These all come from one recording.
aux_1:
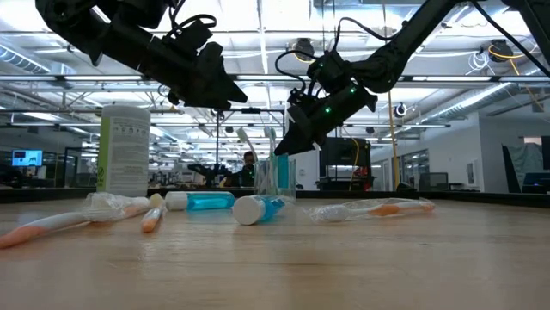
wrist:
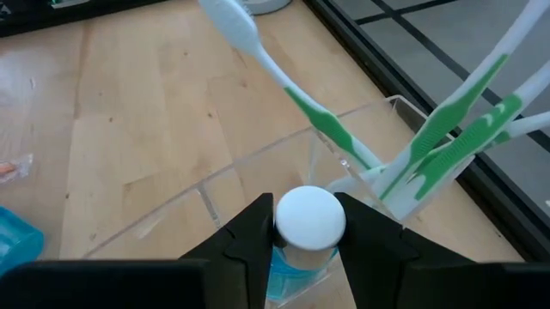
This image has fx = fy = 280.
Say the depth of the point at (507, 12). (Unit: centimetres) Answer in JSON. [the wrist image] {"answer_cm": 179.8}
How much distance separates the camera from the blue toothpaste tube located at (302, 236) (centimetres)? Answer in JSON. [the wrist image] {"answer_cm": 8.4}
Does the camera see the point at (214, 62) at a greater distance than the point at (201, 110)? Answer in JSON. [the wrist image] {"answer": true}
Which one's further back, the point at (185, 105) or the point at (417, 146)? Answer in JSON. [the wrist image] {"answer": "point at (185, 105)"}
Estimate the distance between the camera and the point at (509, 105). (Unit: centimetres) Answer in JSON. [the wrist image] {"answer_cm": 11.8}
